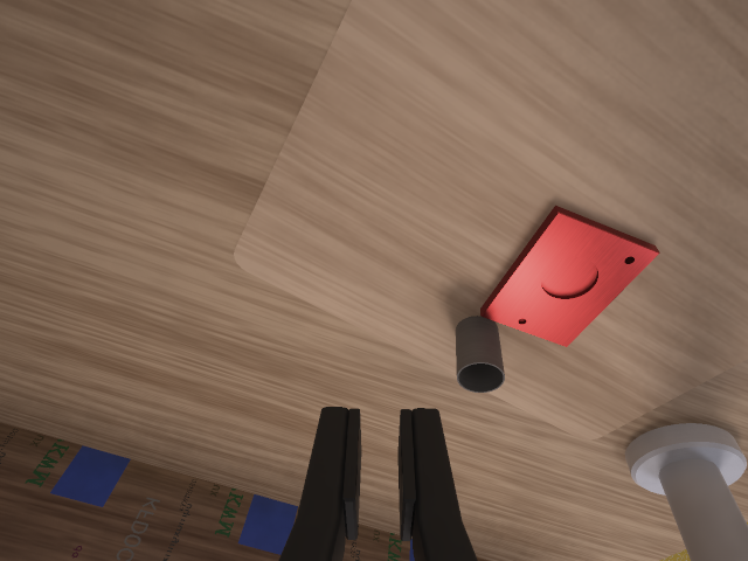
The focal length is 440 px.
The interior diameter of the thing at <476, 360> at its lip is 3 cm.
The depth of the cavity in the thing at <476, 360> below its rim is 4 cm.
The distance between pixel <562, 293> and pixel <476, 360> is 8 cm.
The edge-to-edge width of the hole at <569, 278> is 4 cm.
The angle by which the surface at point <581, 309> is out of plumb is 90°.
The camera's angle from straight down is 39°.
